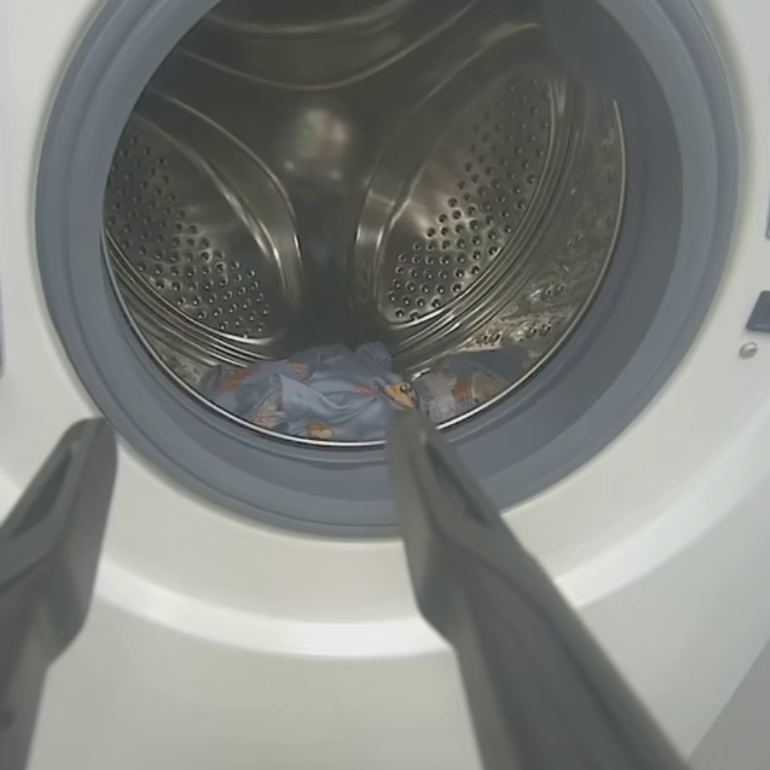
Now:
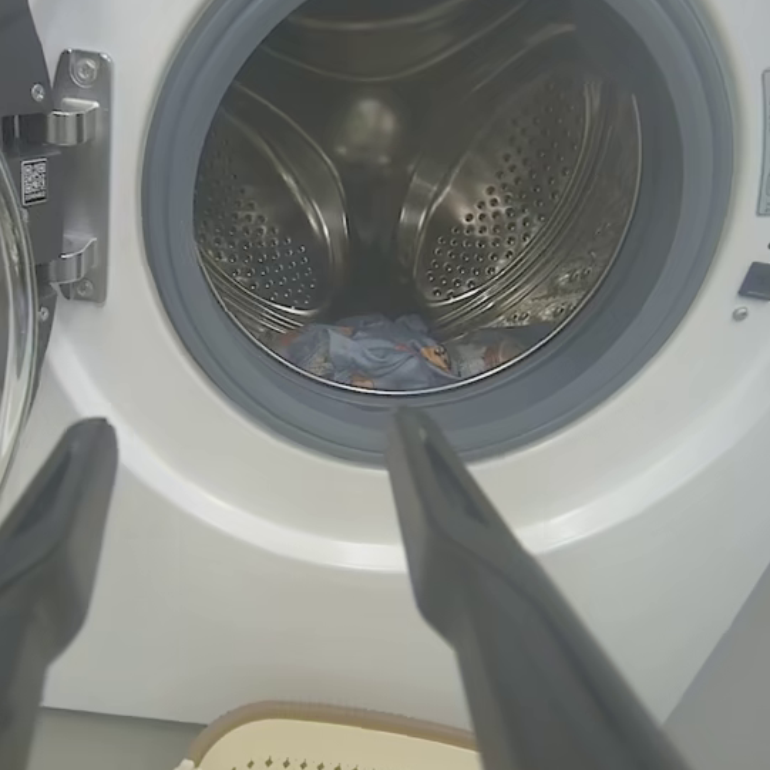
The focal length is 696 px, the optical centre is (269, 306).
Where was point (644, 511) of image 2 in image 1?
[645, 574]
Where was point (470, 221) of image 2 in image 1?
[432, 236]
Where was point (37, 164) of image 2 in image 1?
out of view
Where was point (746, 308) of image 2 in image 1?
[755, 343]
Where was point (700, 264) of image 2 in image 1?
[704, 294]
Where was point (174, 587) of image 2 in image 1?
[112, 689]
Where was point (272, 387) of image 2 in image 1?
[213, 459]
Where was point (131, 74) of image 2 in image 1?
[10, 97]
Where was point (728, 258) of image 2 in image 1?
[734, 287]
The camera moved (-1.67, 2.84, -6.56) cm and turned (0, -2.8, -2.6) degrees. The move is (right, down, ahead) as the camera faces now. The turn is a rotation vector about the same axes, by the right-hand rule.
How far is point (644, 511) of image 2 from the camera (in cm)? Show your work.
In image 1: (645, 574)
Lens distortion: small
Corrected for the turn = (645, 574) rotated by (0, 2.8, 2.6) degrees = (677, 600)
Disparity in y = 600 - 511 = 89 px
Pixels from centre = 600 - 306 = 294 px
Depth = (focal length * move down - pixels from centre * move ahead) / disparity = (696 * 2.84 - 294 * (-6.56)) / 89 = (1976.64 - (-1928.64)) / 89 = 3905.28 / 89 = 43.9 cm
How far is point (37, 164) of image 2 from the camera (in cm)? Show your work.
In image 1: out of view, so can't triangulate
Depth by eye ≈ 31.3 cm
